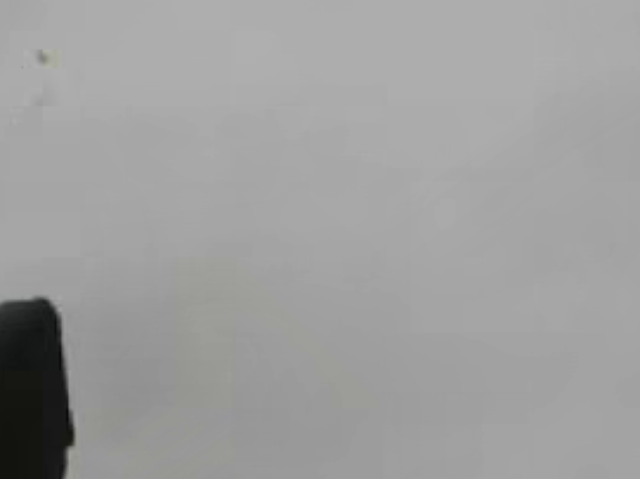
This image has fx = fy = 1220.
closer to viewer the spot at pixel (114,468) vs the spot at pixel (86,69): spot at pixel (114,468)
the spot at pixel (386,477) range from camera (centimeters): 35.7
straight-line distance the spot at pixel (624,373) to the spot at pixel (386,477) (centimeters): 7.6
